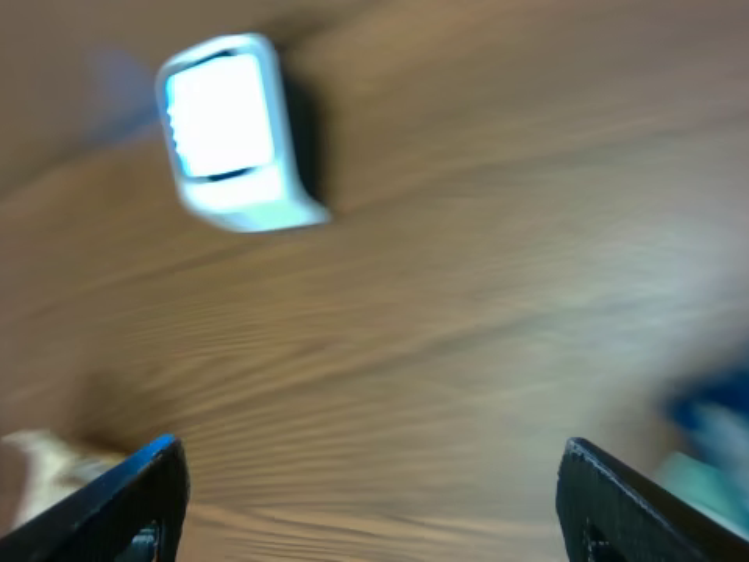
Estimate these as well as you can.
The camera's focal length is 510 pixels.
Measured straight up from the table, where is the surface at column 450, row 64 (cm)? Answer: approximately 0 centimeters
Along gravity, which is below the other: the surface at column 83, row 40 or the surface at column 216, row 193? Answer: the surface at column 216, row 193
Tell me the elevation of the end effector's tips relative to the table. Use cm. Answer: approximately 22 centimeters
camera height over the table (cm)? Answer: approximately 31 centimeters
